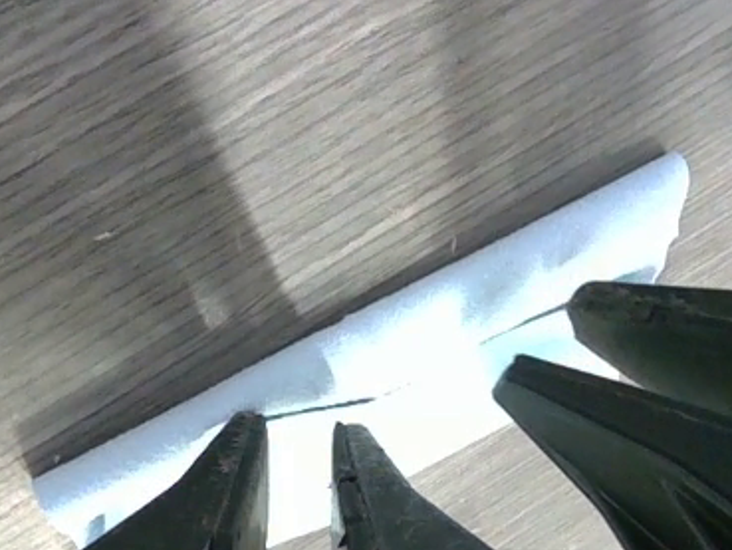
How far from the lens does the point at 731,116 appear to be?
0.583 feet

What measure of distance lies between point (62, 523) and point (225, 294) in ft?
0.171

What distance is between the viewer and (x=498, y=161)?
15.2 cm

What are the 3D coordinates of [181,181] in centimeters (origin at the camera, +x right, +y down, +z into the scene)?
(-2.7, -1.3, 12.2)

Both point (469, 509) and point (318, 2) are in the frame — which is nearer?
point (318, 2)

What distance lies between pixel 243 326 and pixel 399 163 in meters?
0.038

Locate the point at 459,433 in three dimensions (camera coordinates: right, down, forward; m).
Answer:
(0.021, 0.037, 0.200)

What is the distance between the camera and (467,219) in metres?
0.157

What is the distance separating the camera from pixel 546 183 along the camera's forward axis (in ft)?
0.532

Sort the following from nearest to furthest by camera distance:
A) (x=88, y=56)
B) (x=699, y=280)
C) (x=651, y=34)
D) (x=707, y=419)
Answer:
(x=88, y=56)
(x=707, y=419)
(x=651, y=34)
(x=699, y=280)

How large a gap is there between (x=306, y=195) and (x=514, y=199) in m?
0.045

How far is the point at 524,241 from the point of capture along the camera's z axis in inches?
6.56

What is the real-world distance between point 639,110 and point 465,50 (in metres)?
0.046

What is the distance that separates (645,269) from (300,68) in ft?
0.333

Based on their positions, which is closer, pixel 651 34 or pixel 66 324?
pixel 66 324

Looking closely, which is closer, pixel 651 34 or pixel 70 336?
pixel 70 336

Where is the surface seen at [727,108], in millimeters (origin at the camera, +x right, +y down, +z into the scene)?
(71, -33, 175)

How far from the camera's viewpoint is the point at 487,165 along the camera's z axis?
0.152 m

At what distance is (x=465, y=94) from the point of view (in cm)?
13.9

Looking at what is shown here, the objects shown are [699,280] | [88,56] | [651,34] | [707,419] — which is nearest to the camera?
[88,56]

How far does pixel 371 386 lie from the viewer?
169mm

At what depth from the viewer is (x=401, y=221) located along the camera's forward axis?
149 millimetres

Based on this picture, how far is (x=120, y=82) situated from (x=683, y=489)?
0.315 feet
